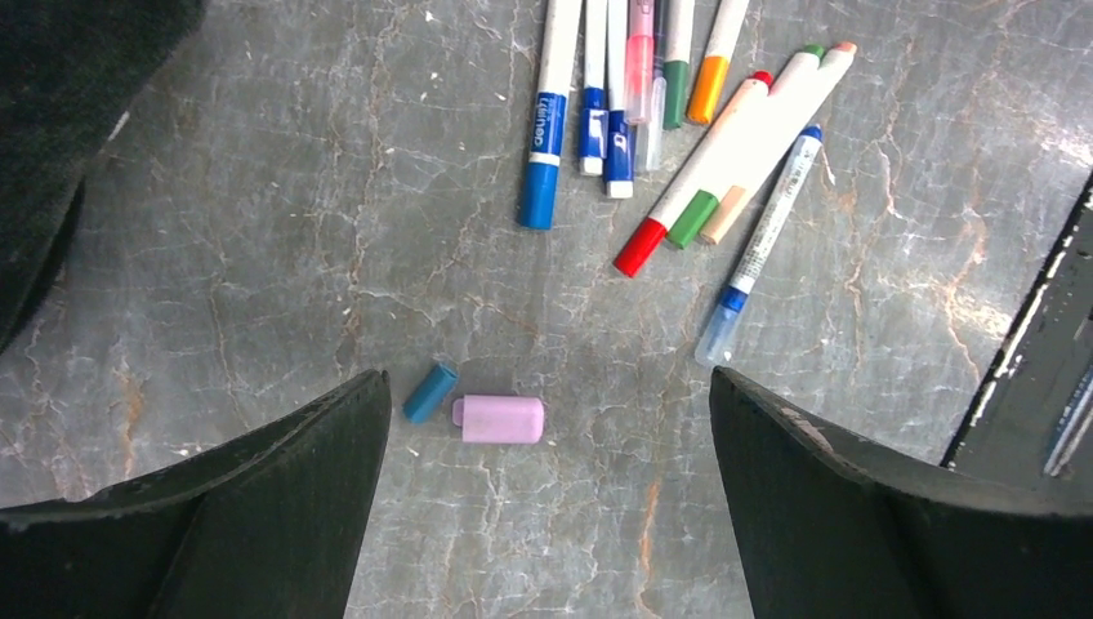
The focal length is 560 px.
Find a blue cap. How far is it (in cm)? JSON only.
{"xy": [438, 383], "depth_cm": 27.1}
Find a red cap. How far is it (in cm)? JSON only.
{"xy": [650, 232], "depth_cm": 27.9}
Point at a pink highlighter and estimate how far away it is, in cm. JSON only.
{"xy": [639, 44], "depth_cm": 25.9}
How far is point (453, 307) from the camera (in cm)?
27.8
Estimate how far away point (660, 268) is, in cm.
29.2
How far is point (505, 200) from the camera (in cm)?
27.4
